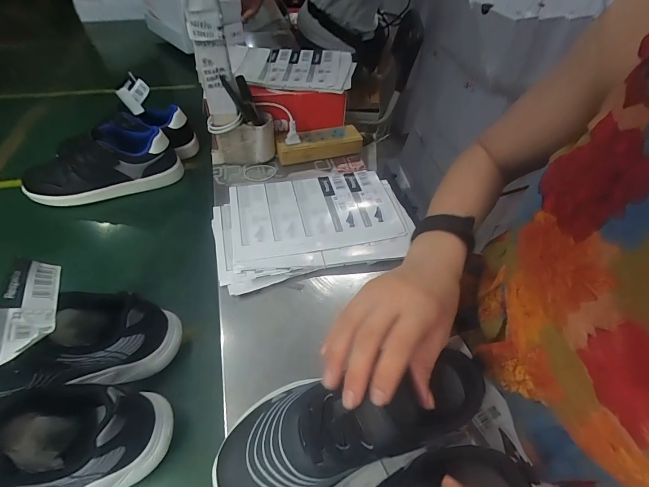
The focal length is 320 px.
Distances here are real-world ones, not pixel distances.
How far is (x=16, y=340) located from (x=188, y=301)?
17.7 cm

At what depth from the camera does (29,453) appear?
0.799 feet

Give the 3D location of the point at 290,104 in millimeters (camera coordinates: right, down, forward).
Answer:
(-60, -245, 564)

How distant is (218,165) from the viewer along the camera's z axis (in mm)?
564

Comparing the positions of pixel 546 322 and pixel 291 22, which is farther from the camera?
pixel 291 22

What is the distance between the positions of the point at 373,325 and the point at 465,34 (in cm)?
82.1

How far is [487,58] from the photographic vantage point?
2.256 feet

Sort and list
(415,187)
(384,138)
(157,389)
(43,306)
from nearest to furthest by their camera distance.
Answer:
(43,306), (157,389), (415,187), (384,138)

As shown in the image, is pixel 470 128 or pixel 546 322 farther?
pixel 470 128

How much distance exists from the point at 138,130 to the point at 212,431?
48.6 cm

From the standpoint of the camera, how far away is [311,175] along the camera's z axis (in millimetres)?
561

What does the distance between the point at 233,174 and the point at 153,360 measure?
319mm

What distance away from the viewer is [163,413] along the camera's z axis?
0.304 metres

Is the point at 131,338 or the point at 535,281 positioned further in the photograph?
the point at 131,338

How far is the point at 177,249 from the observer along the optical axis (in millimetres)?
494

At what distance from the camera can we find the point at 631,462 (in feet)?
0.607

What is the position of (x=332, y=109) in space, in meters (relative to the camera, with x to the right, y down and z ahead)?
(0.014, -0.242, 0.578)

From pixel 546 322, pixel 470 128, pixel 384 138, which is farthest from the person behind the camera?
pixel 384 138

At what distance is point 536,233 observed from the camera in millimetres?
235

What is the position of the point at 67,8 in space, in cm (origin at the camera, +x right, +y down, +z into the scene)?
(-87.9, -80.2, 109.7)

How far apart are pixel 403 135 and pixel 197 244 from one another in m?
1.726

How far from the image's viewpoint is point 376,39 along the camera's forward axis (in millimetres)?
1062

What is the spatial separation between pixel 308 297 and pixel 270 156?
28.1 centimetres
